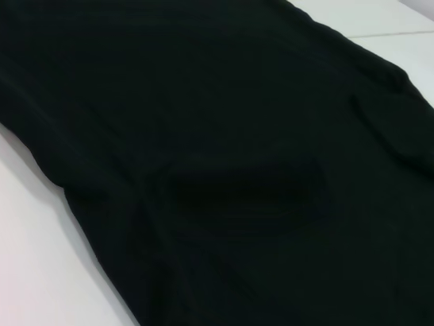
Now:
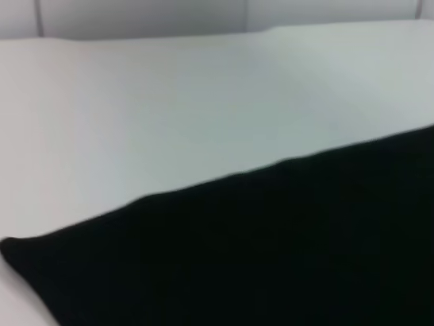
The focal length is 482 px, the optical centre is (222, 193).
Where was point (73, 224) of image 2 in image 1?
out of view
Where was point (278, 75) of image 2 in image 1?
out of view
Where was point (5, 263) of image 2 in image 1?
out of view
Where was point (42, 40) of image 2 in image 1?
out of view
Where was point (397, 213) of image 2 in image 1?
[193, 14]
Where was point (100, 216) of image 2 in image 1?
out of view
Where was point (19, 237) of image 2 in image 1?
out of view
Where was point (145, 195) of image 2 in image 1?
out of view
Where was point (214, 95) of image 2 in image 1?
out of view
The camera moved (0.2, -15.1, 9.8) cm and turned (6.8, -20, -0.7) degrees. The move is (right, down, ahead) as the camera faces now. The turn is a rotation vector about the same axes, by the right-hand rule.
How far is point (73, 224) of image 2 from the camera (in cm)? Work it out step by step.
Match in image 1: out of view, so can't triangulate
Estimated depth ~ 38.6 cm
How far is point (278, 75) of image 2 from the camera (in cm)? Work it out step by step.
Match in image 1: out of view, so can't triangulate
Estimated depth ~ 66.7 cm
